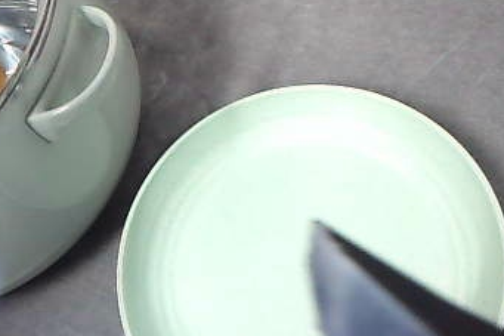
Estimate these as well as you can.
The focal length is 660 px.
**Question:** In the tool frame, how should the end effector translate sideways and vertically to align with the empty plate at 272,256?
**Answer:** Right: 2.6 inches, down: 5.5 inches.

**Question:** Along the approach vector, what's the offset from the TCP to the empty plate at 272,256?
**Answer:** Around 8.0 inches.

